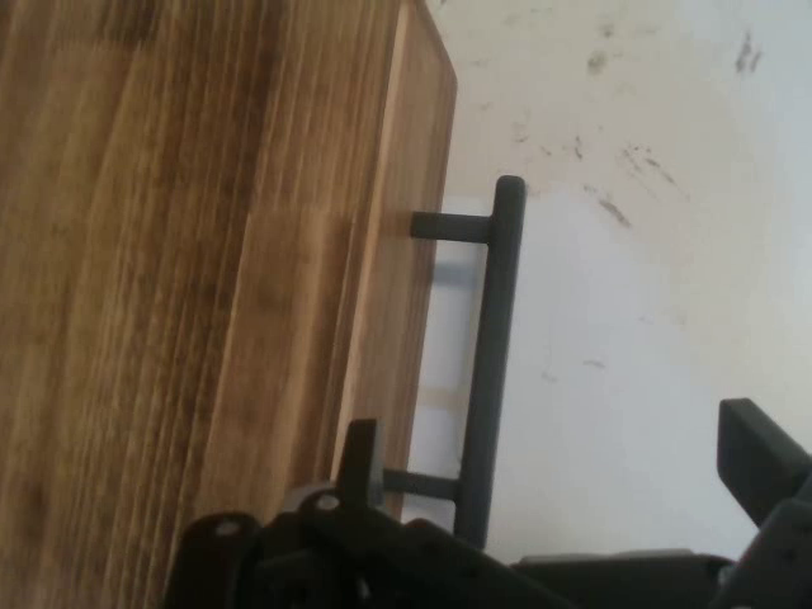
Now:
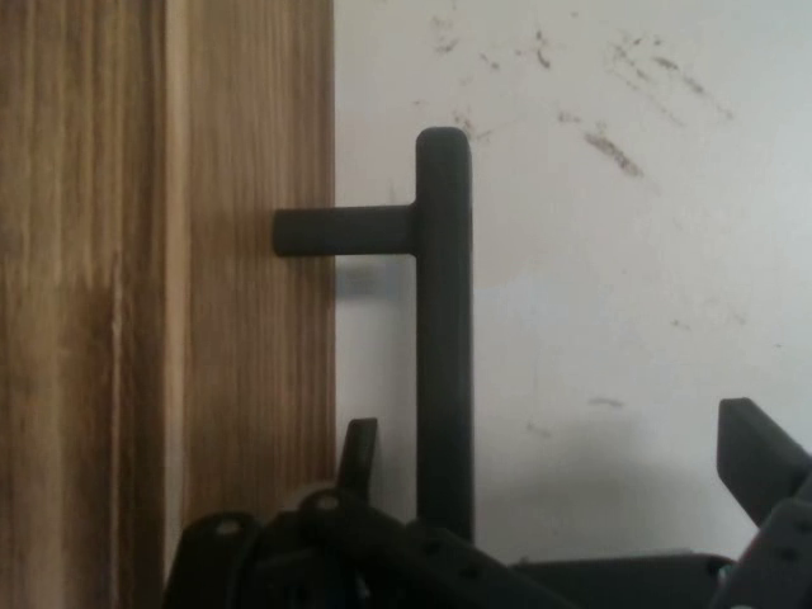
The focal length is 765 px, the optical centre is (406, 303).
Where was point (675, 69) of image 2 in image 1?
[658, 166]
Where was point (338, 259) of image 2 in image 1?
[436, 259]
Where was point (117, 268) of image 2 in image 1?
[354, 212]
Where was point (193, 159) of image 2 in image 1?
[389, 170]
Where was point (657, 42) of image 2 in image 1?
[648, 150]
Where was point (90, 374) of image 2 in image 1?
[335, 257]
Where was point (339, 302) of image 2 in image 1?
[434, 285]
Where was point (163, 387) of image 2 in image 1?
[364, 271]
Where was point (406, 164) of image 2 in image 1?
[486, 206]
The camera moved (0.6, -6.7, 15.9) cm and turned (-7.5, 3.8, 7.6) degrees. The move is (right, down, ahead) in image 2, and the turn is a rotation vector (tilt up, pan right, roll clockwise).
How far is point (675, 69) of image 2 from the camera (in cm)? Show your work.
Match in image 1: (658, 166)
Lens distortion: small
Without the rotation = (658, 166) rotated by (7.5, -3.8, -7.6) degrees = (584, 34)
Parallax in x = 584 - 675 = -91 px
Pixels from centre = 584 - 406 = 178 px
Depth = (focal length * move right - pixels from centre * move ahead) / parallax = (765 * 0.6 - 178 * 15.9) / (-91) = (459 - 2830.2) / (-91) = -2371.2 / (-91) = 26.1 cm
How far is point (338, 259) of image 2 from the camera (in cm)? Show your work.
Match in image 1: (436, 259)
Lens distortion: small
Without the rotation = (436, 259) rotated by (7.5, -3.8, -7.6) degrees = (372, 157)
Parallax in y = 157 - 259 = -102 px
Pixels from centre = 157 - 303 = -146 px
Depth = (focal length * move down - pixels from centre * move ahead) / parallax = (765 * (-6.7) - (-146) * 15.9) / (-102) = (-5125.5 - (-2321.4)) / (-102) = -2804.1 / (-102) = 27.5 cm
